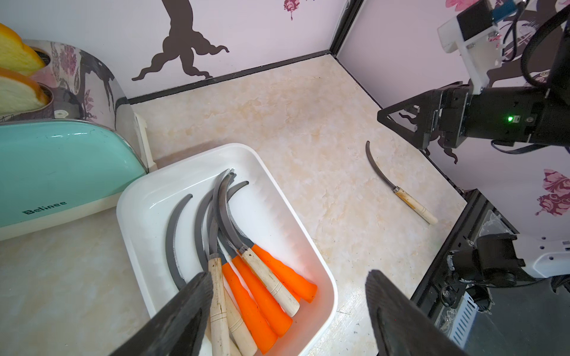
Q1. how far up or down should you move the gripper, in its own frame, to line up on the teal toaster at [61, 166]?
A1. Down 22 mm

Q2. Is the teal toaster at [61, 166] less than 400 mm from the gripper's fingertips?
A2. Yep

